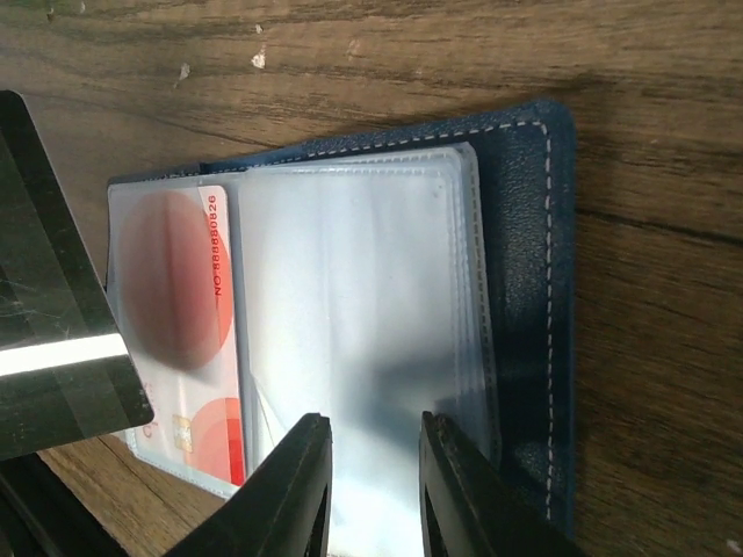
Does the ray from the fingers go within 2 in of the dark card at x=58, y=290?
no
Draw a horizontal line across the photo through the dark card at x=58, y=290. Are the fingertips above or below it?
below
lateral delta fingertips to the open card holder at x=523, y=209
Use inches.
1.0 right
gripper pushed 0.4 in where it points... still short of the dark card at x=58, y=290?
yes
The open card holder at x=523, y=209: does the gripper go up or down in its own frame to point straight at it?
up
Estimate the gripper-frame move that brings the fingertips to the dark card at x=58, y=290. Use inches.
3.0 left, 0.9 up, 0.9 forward
